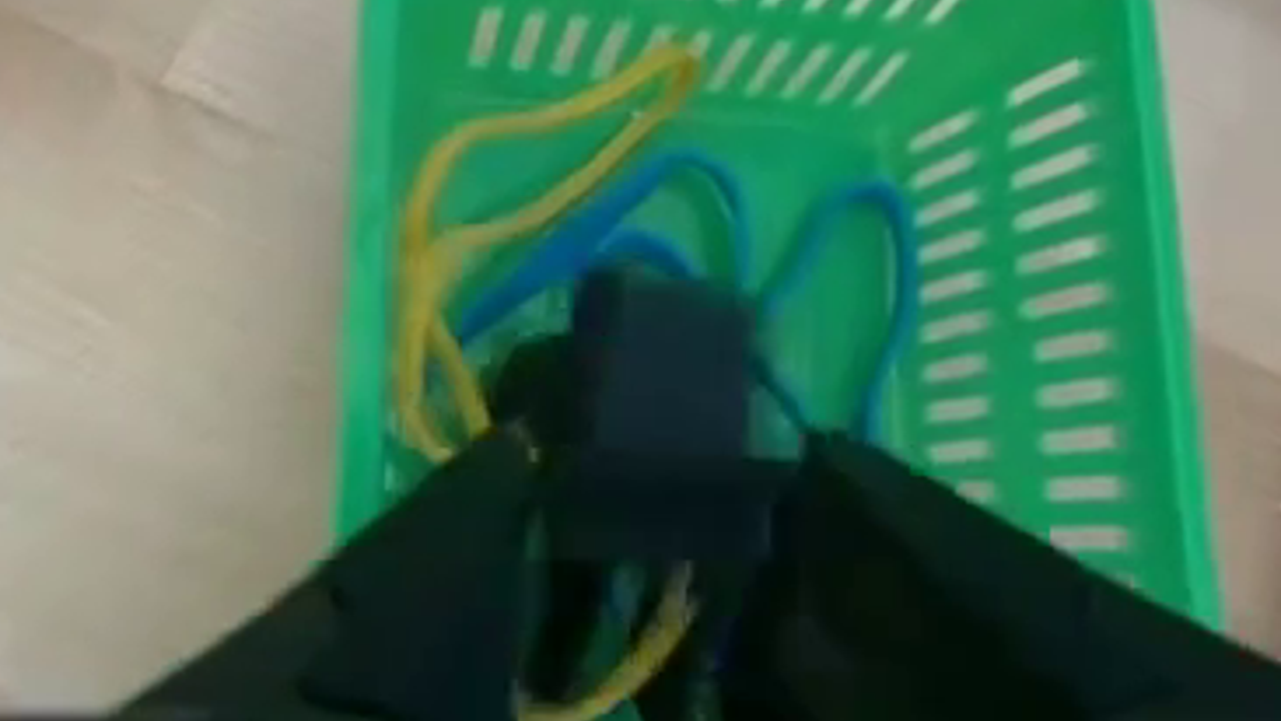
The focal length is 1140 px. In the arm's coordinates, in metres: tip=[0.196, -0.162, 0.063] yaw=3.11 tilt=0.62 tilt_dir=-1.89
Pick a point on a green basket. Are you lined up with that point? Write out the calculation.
Green basket: pixel (911, 19)
Going straight down, the gripper lands at: (534, 513)
Offset right in the image: about 0.055 m
Offset up in the image: about 0.078 m
Image right, in the arm's axes = (cos(yaw), sin(yaw)) = (cos(3.11), sin(3.11)) = (-1.000, 0.032)
Image up, in the arm's axes = (-sin(yaw), cos(yaw)) = (-0.032, -1.000)
Move = offset right * image right + offset up * image up = 0.055 * (-1.000, 0.032) + 0.078 * (-0.032, -1.000) = (-0.057, -0.076) m
Goal = tip + move = (0.196, -0.162) + (-0.057, -0.076) = (0.139, -0.238) m
Distance to move = sqrt((-0.057)^2 + (-0.076)^2) = 0.095 m
Lined up (within 0.02 m)? 0.095 >= 0.02, so no
